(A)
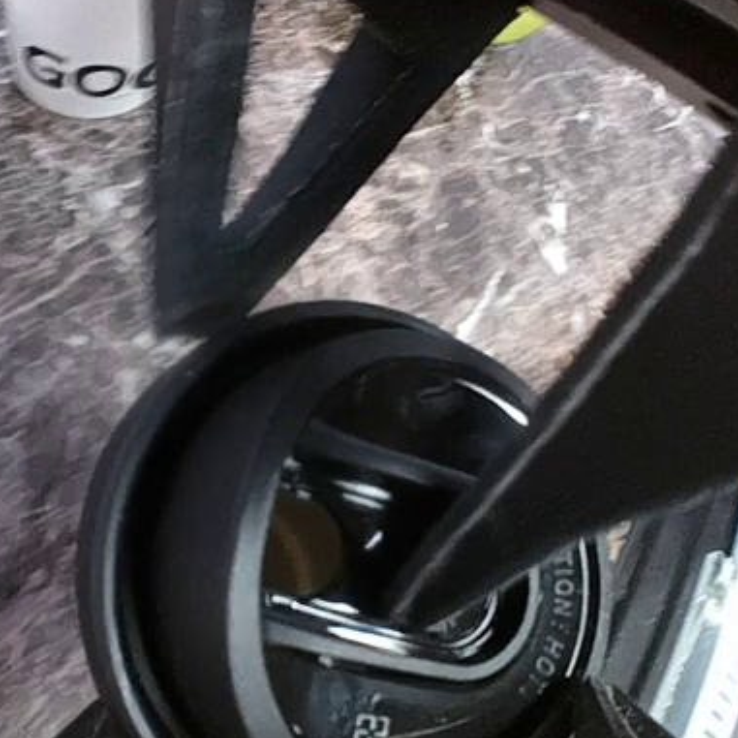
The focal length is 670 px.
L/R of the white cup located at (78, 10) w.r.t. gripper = left
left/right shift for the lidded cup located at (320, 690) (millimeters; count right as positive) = -5
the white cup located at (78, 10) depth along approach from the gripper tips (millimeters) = 131
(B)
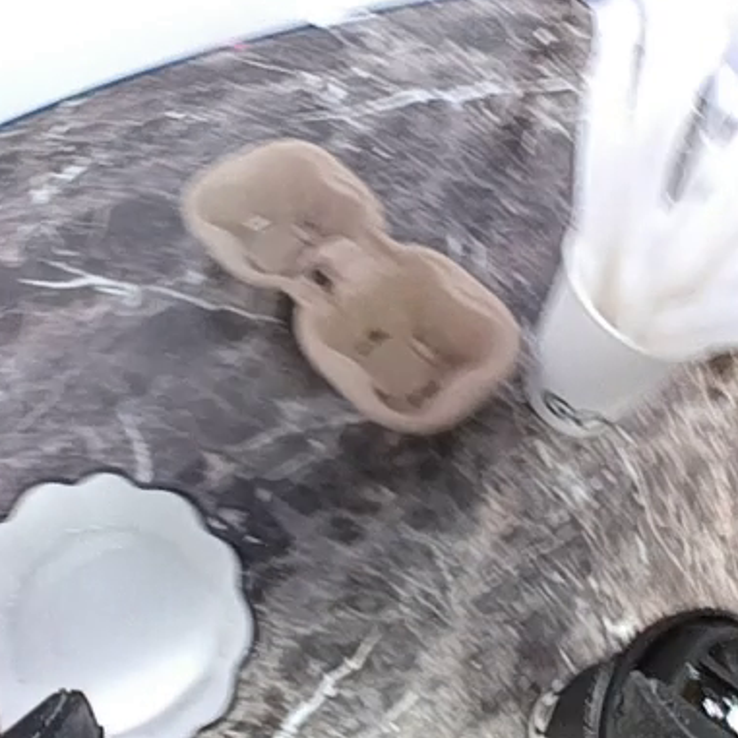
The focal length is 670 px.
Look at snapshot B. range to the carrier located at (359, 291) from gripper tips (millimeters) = 287
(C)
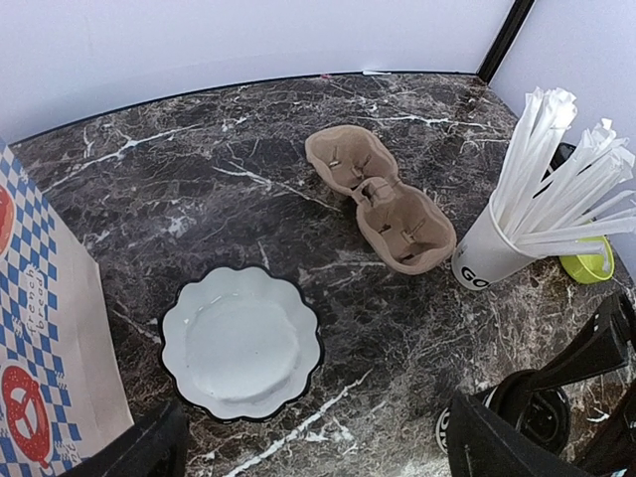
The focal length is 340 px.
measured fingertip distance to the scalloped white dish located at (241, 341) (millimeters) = 225
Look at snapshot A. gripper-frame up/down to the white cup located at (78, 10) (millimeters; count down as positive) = -119
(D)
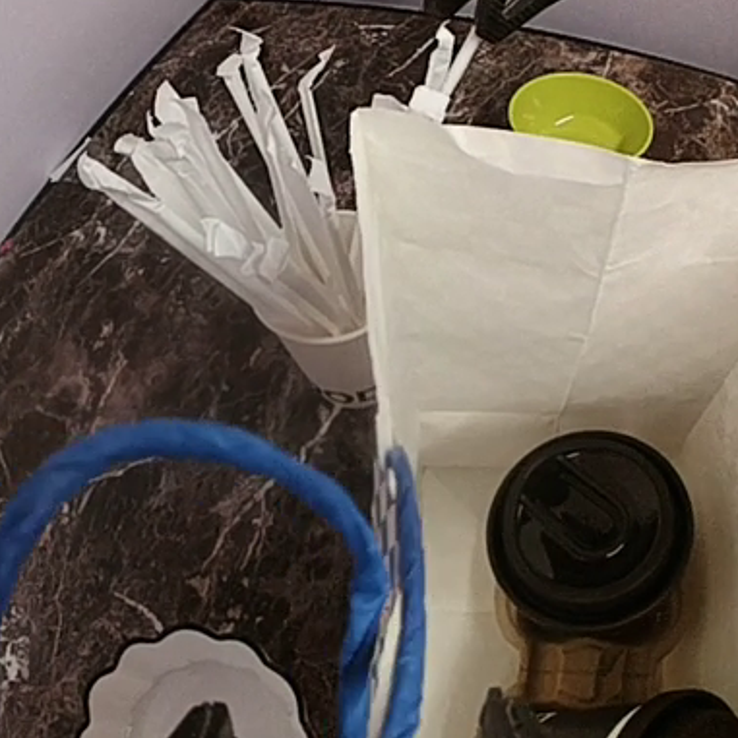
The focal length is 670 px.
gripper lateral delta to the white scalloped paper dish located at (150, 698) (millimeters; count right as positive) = -117
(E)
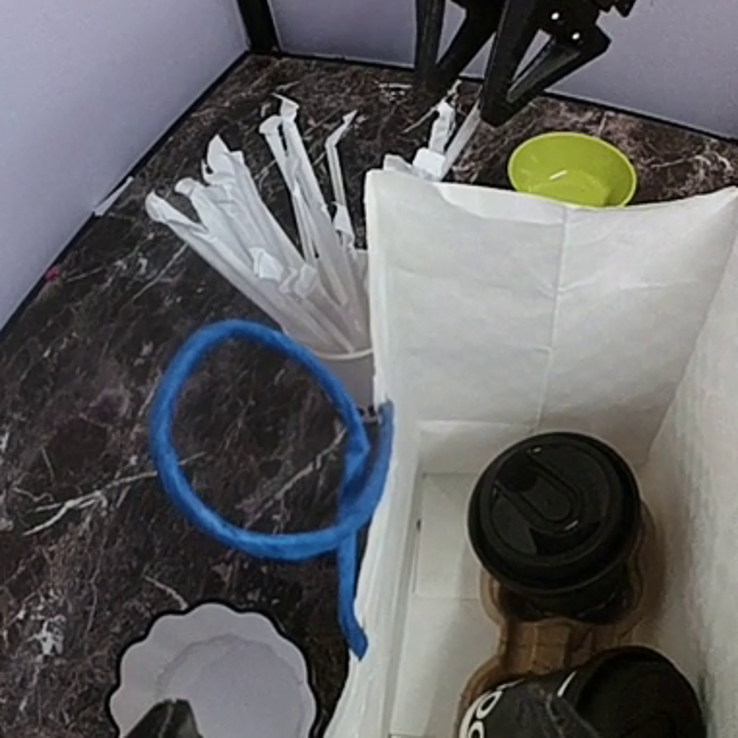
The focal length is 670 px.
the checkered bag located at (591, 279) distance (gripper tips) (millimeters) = 209
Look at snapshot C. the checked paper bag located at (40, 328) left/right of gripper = left
